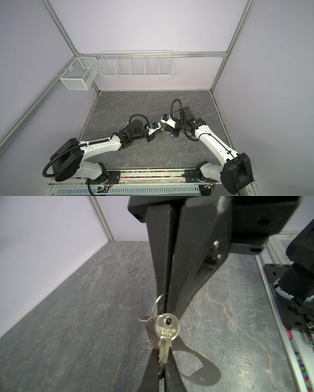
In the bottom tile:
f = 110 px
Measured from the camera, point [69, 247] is 50.6cm away.
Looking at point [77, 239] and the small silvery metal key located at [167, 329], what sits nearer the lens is the small silvery metal key located at [167, 329].
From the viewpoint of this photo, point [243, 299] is 28.0cm away.
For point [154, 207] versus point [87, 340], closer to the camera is point [154, 207].
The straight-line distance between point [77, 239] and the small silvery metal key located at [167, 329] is 66.4cm.
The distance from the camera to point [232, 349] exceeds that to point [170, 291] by 14.3cm.
